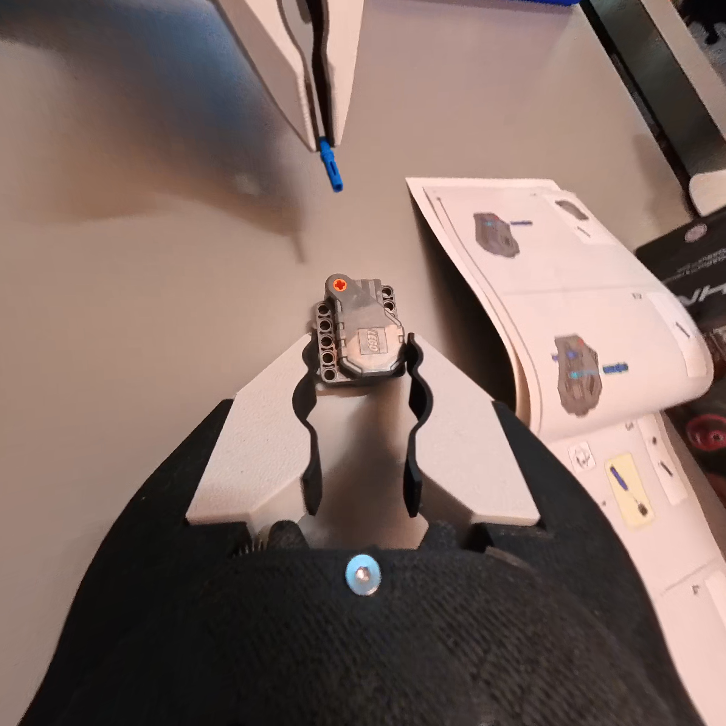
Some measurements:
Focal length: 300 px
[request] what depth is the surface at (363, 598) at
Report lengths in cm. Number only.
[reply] 4.7
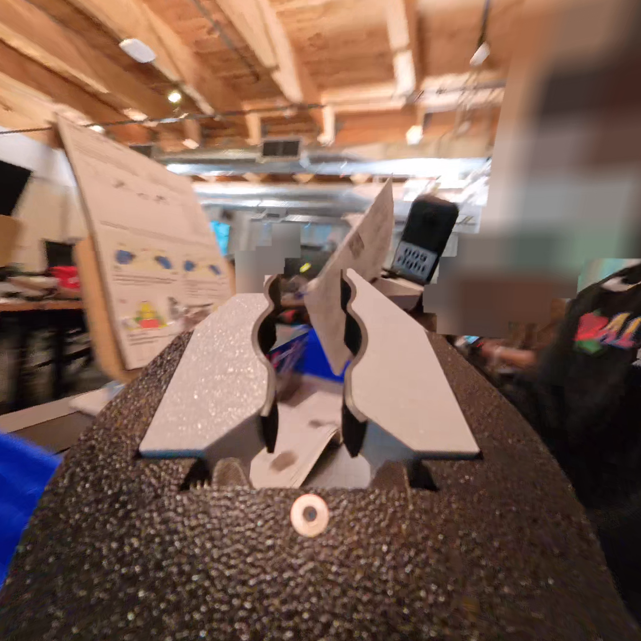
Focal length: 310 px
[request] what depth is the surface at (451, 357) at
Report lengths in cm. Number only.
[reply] 8.9
